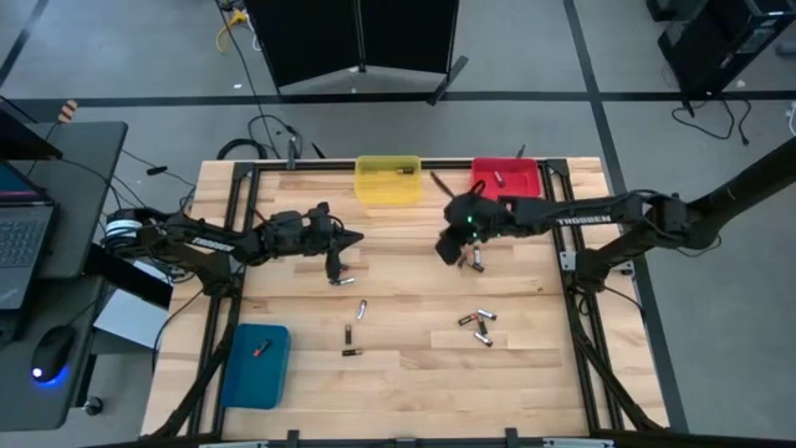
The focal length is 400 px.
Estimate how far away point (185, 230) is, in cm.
71.8
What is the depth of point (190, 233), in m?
0.728
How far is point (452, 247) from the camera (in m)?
0.879
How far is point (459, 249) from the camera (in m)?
0.891
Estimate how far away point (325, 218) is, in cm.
87.7
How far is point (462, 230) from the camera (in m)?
0.901
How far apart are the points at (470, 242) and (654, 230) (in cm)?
36.1
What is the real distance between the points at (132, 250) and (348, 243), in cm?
43.5
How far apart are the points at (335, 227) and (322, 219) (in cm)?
6.9
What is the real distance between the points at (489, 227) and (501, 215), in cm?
5.3
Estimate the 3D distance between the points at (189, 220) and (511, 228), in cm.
61.2
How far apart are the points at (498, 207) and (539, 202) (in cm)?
8.0
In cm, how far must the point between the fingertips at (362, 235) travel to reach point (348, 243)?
4.0
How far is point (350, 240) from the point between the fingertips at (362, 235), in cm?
4.0
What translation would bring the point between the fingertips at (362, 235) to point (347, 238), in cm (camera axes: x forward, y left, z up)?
-2.8, 3.3, -0.5
